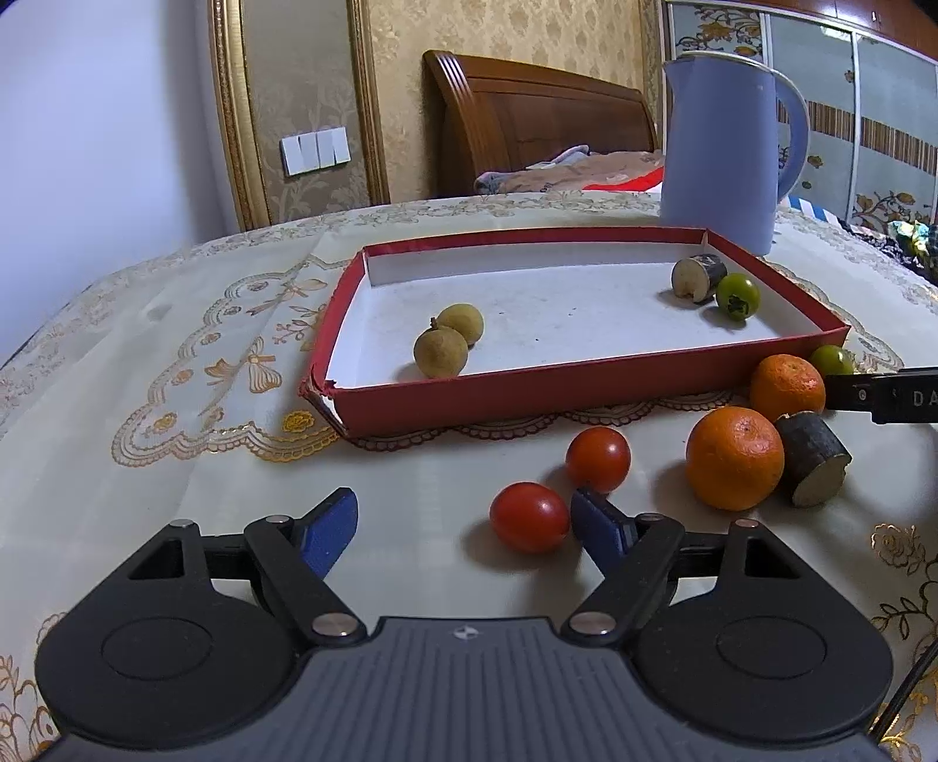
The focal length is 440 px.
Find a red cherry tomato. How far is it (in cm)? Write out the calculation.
Position in the image: (529, 517)
Opposite edges: (529, 482), (529, 553)
Size in pixels = 553 - 482 = 71 px
True size: about 2.4 cm
Distance = focal length * true size / size in pixels = 440 * 2.4 / 71 = 14.9 cm
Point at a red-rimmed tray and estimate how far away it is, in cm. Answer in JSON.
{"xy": [587, 323], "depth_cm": 27.5}
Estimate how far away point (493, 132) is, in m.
1.167
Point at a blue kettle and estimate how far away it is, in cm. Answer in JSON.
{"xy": [724, 183], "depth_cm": 37.2}
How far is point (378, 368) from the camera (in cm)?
24.7
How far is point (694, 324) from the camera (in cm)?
26.7
